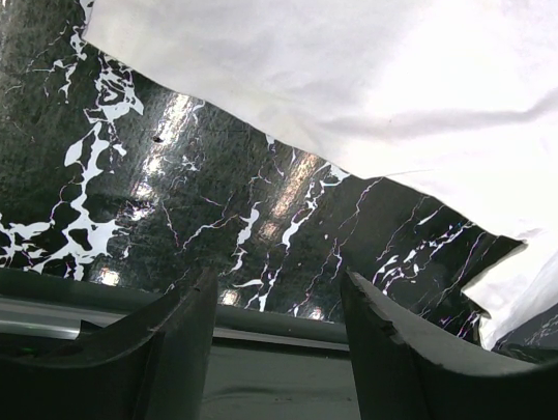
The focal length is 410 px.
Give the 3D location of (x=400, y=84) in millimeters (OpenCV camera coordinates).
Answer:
(74, -77, 249)

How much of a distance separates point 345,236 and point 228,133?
128 mm

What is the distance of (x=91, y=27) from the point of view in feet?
0.571

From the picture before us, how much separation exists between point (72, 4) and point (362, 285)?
172 mm

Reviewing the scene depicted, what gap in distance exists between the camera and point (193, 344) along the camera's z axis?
0.363ft

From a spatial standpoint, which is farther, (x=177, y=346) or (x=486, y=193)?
(x=486, y=193)

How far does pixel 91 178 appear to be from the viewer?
0.224 m

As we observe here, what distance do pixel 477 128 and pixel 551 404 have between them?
28.2 cm

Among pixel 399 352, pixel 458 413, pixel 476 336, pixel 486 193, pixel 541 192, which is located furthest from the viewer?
pixel 476 336

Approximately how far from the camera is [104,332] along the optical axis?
8.5cm

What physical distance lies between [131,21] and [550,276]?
47.3 centimetres

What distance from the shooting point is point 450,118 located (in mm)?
273

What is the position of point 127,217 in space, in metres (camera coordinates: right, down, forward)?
(-0.091, 0.005, 0.244)

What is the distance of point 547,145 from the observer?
12.60 inches

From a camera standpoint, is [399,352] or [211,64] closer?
[399,352]

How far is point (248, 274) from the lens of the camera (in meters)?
0.300

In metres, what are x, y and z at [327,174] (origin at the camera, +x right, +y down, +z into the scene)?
(0.033, -0.024, 0.275)

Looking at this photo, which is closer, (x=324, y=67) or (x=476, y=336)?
(x=324, y=67)

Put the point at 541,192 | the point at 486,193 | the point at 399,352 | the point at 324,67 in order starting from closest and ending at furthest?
the point at 399,352, the point at 324,67, the point at 486,193, the point at 541,192

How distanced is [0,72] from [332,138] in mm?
173

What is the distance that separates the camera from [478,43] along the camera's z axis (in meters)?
0.251

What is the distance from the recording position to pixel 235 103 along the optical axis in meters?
0.221

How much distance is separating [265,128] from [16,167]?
0.435 feet
